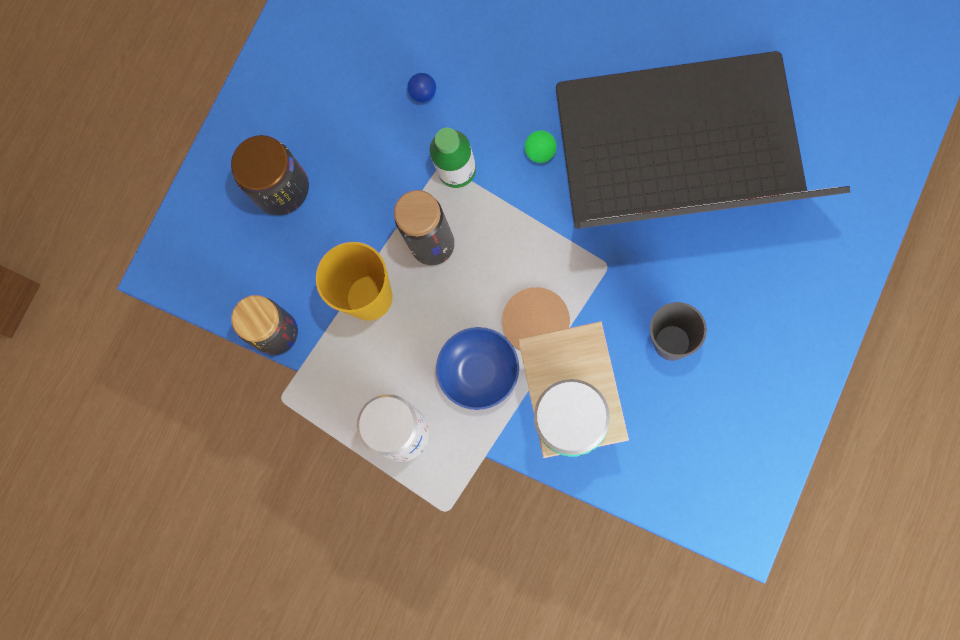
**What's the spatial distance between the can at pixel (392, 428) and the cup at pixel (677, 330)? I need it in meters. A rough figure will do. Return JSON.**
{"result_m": 0.4}

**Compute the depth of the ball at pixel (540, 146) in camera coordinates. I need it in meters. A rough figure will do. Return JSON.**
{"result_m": 1.4}

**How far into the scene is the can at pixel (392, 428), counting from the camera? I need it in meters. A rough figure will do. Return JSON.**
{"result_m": 1.3}

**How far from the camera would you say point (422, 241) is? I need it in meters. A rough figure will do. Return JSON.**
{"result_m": 1.3}

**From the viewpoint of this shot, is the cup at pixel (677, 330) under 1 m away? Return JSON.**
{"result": false}

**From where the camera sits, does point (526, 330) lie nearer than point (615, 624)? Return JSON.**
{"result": true}

